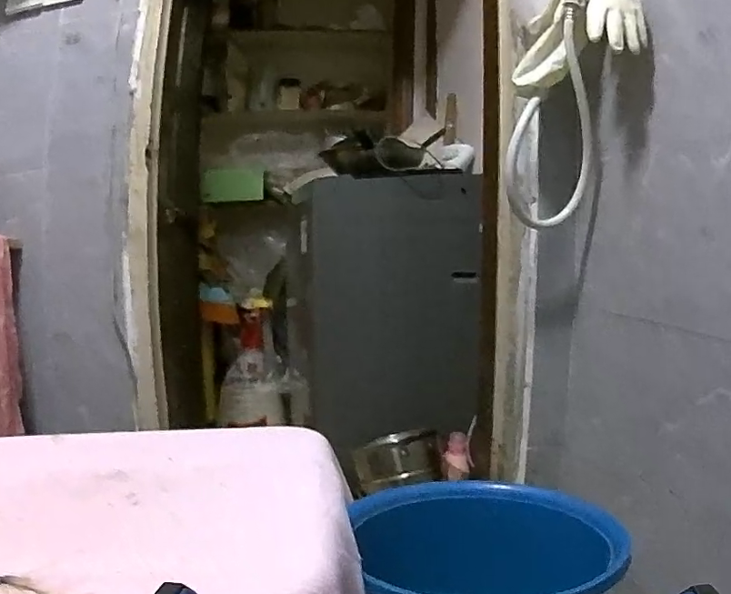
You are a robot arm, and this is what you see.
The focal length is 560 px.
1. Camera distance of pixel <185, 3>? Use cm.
Maybe 170.2 centimeters.
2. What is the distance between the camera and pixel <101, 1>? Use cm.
The depth is 89.4 centimeters.
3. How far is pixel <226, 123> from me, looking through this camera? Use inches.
The camera is 85.5 inches from pixel <226, 123>.
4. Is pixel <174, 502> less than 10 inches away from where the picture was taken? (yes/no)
No.
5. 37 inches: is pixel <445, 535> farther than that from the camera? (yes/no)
No.
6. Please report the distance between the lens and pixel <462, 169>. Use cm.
It's 158.1 centimeters away.
